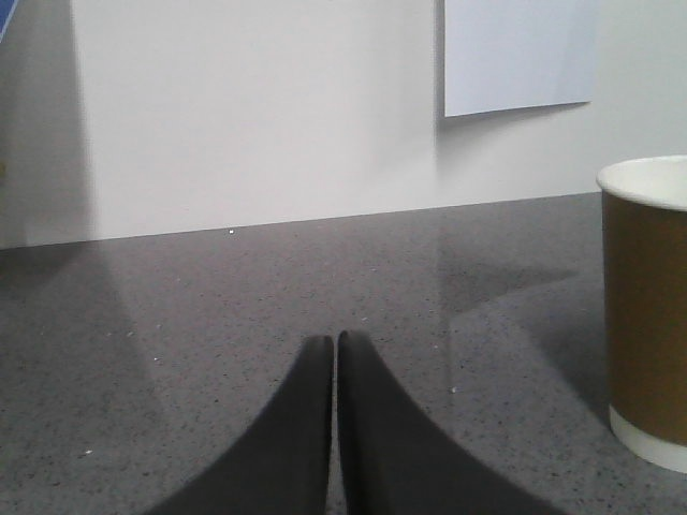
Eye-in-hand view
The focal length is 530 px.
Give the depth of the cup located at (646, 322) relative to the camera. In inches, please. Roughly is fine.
About 9 inches.
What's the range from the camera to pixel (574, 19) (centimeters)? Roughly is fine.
About 59 centimeters.
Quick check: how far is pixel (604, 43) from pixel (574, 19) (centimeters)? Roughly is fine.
About 5 centimeters.
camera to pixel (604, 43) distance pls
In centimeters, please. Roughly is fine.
About 61 centimeters.
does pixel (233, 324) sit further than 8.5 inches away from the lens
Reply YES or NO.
YES.
